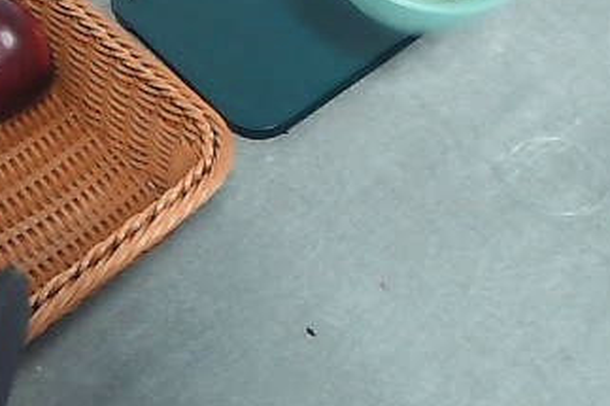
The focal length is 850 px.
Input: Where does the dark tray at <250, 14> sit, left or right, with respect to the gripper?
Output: left
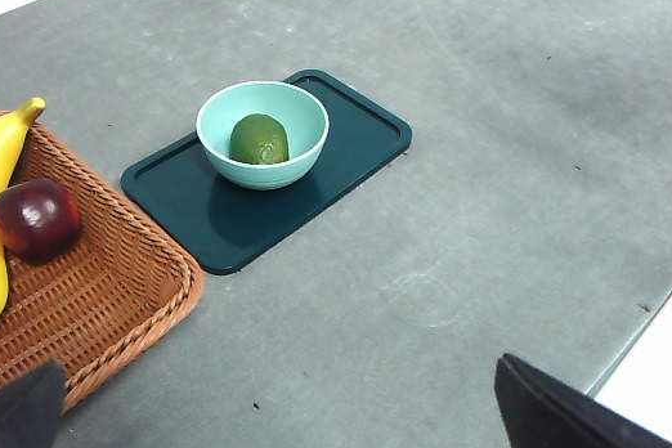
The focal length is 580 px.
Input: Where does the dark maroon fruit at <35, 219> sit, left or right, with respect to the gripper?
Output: left
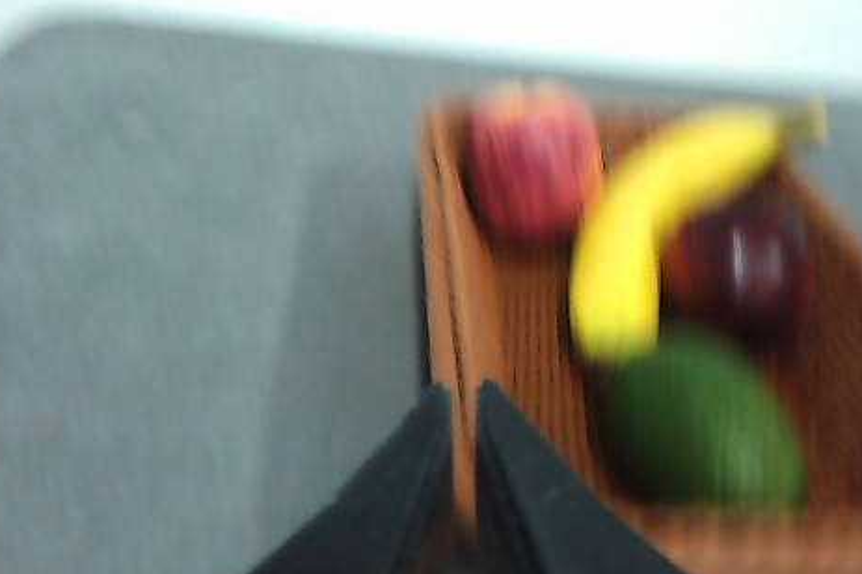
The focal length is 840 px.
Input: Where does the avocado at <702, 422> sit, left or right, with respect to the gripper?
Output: right
